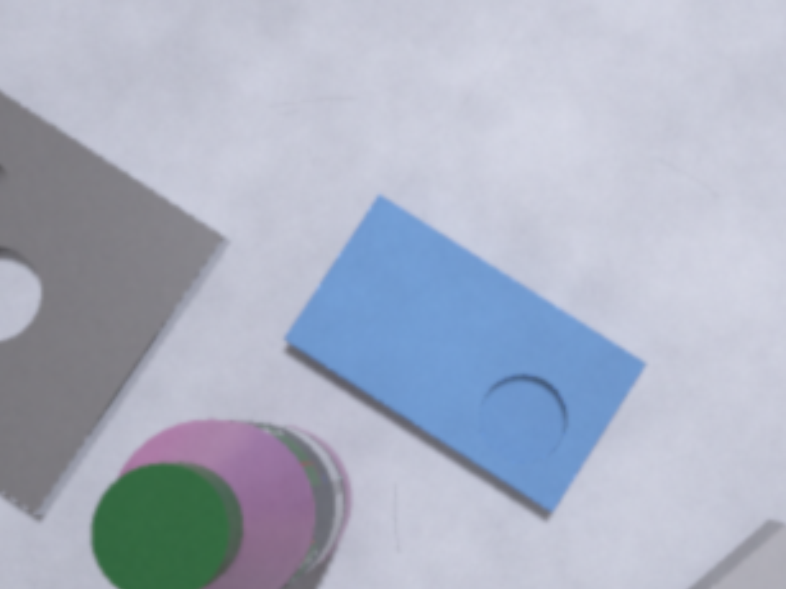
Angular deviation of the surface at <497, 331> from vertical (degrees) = 90
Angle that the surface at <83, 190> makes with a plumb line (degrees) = 90
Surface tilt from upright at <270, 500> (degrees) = 27
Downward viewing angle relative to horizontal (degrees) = 80
